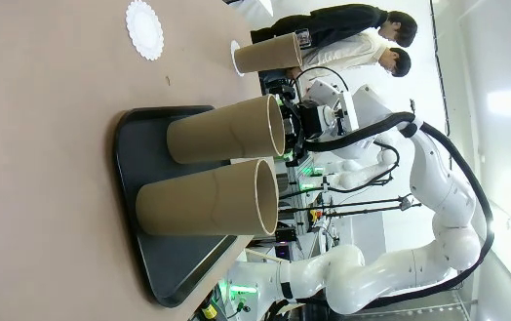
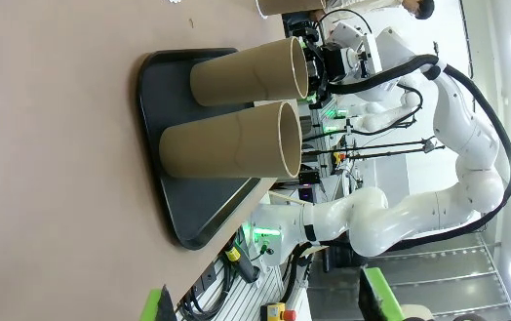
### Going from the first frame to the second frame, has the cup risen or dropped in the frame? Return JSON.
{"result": "risen"}

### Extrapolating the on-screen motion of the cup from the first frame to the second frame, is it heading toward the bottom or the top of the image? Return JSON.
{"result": "the top"}

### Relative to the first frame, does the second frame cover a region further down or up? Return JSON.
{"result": "down"}

